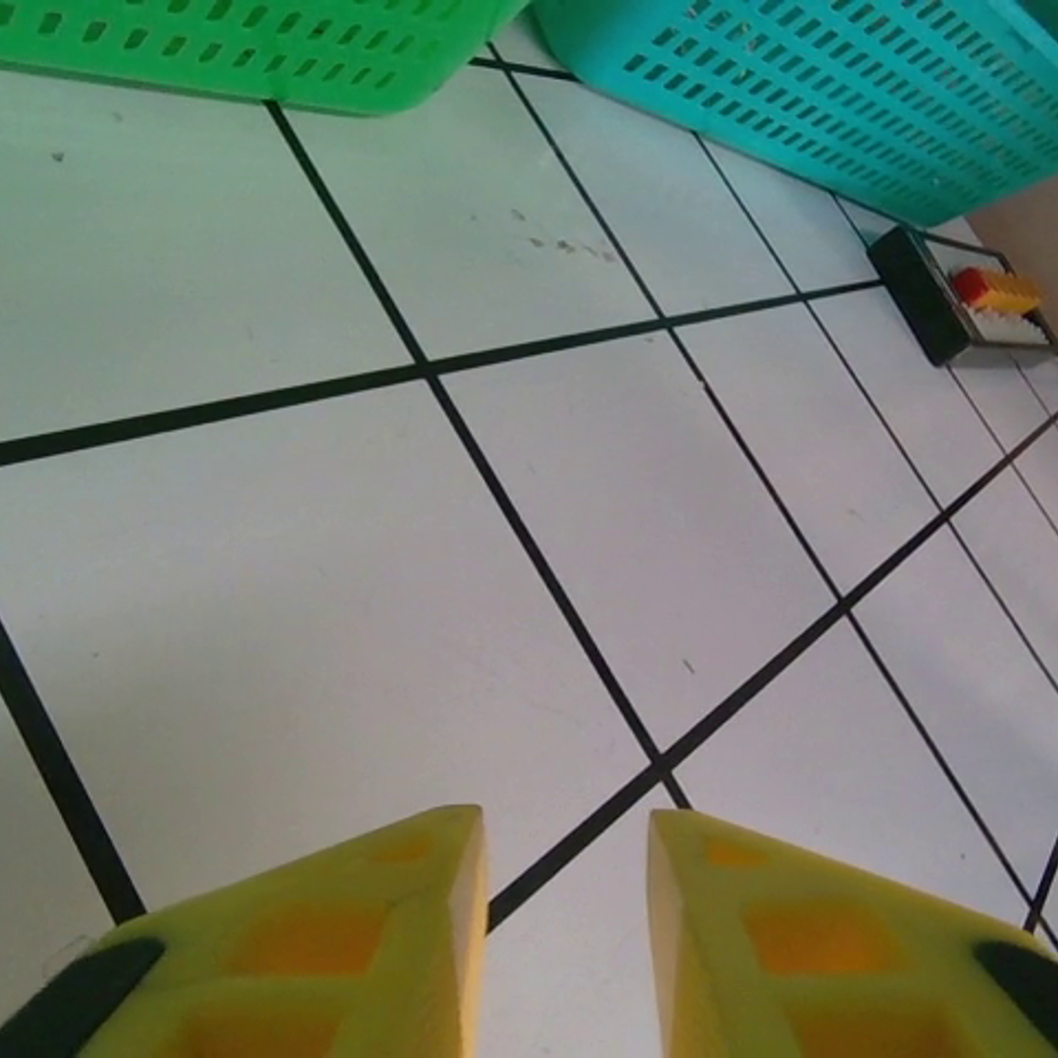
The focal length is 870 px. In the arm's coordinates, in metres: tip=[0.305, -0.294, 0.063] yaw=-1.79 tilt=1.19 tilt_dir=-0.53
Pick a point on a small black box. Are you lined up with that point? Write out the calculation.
Small black box: pixel (922, 296)
Going straight down, the gripper lands at: (343, 933)
Offset right in the image ~ 0.230 m
Offset up in the image ~ 0.293 m
Image right, in the arm's axes = (cos(yaw), sin(yaw)) = (cos(-1.79), sin(-1.79)) = (-0.217, -0.976)
Image up, in the arm's axes = (-sin(yaw), cos(yaw)) = (0.976, -0.217)
Move = offset right * image right + offset up * image up = 0.230 * (-0.217, -0.976) + 0.293 * (0.976, -0.217) = (0.236, -0.288) m
New position = tip + move = (0.305, -0.294) + (0.236, -0.288) = (0.541, -0.582) m
Length of the move = sqrt(0.236**2 + (-0.288)**2) = 0.372 m
Lined up (within 0.02 m)? 0.372 >= 0.02, so no
